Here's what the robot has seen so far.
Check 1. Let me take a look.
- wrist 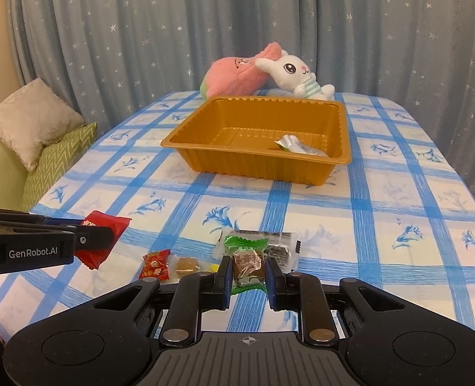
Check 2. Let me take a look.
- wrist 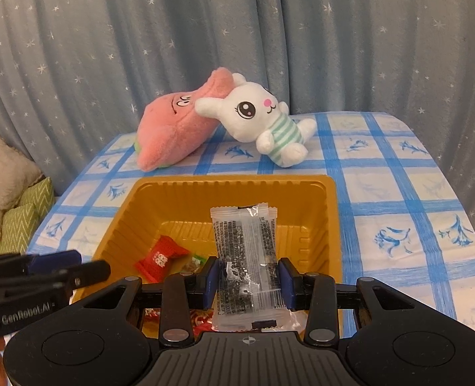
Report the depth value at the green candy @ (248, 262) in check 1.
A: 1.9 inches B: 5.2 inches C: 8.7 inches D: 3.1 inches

B: 5.2 inches

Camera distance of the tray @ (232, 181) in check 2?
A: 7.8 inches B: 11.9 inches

B: 11.9 inches

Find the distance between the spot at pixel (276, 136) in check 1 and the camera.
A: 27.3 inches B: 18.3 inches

B: 18.3 inches

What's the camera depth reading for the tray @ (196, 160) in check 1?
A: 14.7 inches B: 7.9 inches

A: 14.7 inches

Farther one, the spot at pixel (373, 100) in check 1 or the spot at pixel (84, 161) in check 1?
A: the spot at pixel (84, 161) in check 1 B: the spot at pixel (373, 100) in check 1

B: the spot at pixel (373, 100) in check 1

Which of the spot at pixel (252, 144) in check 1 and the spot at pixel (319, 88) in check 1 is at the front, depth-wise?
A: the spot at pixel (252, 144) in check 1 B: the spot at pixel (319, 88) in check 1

A: the spot at pixel (252, 144) in check 1

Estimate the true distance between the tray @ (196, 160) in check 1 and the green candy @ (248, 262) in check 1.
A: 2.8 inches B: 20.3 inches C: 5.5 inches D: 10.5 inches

D: 10.5 inches

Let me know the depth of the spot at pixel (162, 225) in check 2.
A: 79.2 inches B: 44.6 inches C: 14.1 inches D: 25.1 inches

C: 14.1 inches

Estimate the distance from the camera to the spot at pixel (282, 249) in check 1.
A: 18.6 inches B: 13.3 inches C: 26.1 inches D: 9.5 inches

D: 9.5 inches

